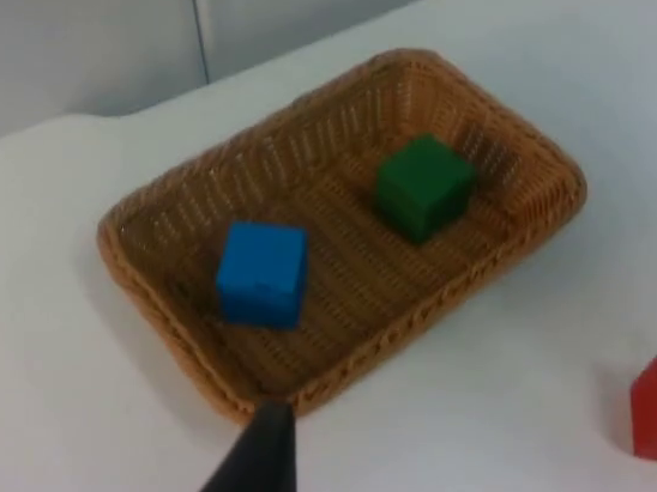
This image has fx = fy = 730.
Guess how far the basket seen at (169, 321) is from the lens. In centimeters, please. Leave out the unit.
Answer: 43.8
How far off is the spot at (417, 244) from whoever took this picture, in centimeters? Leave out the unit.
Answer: 53.1
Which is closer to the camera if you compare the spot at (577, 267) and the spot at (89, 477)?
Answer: spot at (89, 477)
